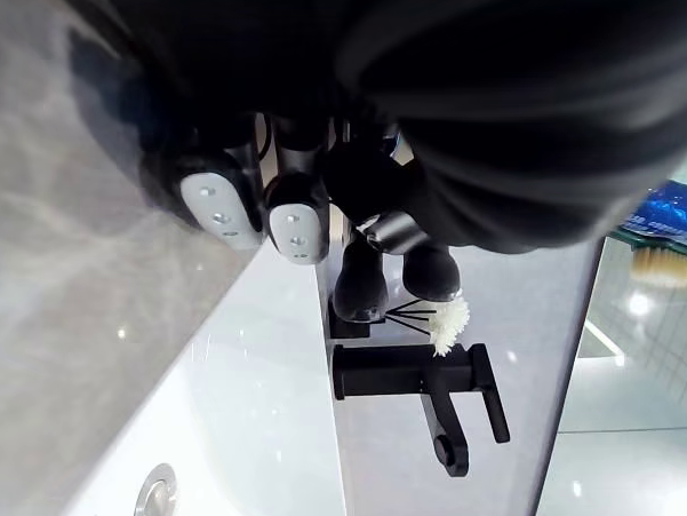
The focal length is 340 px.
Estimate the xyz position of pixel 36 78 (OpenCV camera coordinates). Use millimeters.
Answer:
(-47, -28, 53)

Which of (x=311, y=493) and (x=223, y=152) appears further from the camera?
(x=311, y=493)

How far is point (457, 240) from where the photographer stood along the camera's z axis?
76 mm

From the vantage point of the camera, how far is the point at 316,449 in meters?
0.295

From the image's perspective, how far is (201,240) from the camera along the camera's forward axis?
0.108m

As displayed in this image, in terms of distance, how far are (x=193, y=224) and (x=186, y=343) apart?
0.118 ft

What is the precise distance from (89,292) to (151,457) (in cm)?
23.7

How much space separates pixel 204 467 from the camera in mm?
272

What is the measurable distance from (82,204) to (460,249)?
338 millimetres

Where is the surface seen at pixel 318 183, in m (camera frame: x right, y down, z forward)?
(-0.007, -0.020, 0.093)

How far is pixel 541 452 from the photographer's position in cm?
45.7

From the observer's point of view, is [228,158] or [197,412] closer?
[228,158]

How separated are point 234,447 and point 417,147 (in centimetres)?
29.4

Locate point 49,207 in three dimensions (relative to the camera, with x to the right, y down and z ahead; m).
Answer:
(-0.048, -0.008, 0.056)

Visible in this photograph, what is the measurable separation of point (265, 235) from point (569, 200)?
0.275 ft

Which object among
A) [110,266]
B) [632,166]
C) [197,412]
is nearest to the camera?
[632,166]

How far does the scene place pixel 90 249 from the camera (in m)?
0.066

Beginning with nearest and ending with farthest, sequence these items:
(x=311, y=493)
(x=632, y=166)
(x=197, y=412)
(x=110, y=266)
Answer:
(x=632, y=166), (x=110, y=266), (x=197, y=412), (x=311, y=493)

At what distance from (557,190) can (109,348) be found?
0.282ft

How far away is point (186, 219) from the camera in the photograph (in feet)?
0.328

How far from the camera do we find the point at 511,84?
4.5 centimetres

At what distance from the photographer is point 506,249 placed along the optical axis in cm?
6.8

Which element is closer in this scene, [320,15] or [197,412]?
[320,15]
